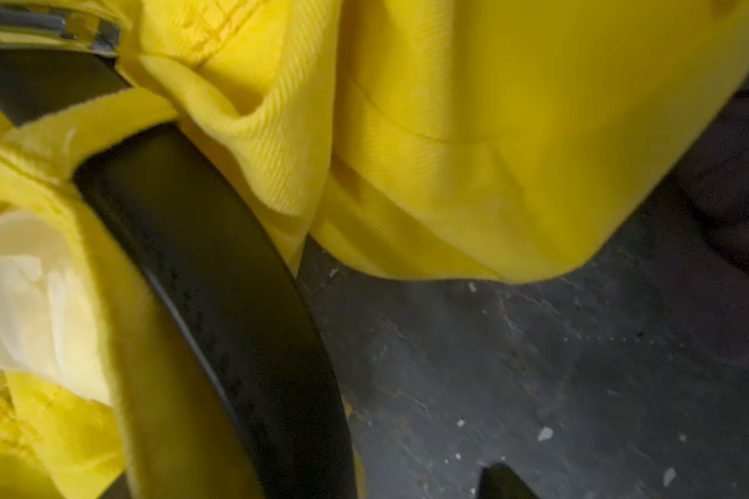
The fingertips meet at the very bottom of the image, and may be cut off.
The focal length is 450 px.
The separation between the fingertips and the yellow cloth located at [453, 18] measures 10.0 cm.
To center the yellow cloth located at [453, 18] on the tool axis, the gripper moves 2.9 cm right and 8.1 cm up.
